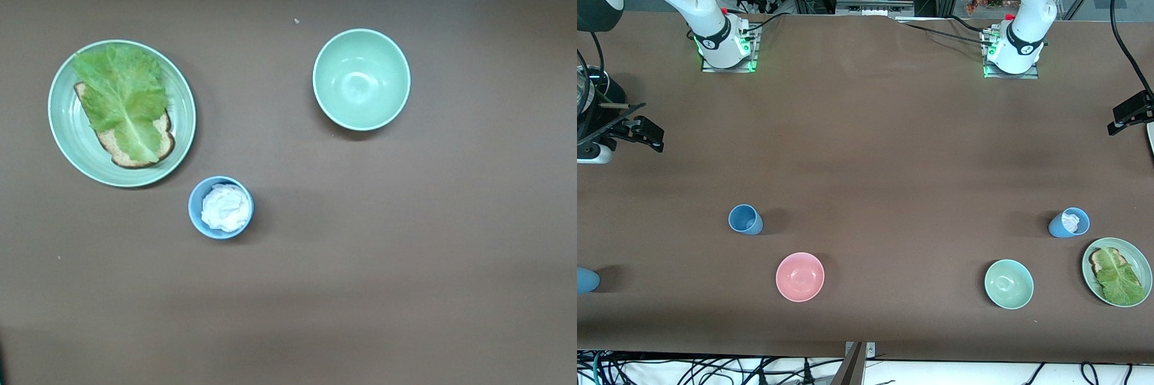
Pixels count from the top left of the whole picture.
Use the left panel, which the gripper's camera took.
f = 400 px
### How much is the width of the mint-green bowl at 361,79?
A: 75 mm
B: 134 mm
B

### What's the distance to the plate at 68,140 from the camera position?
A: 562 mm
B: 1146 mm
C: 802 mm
A

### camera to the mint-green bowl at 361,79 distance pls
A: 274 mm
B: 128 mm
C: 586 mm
C

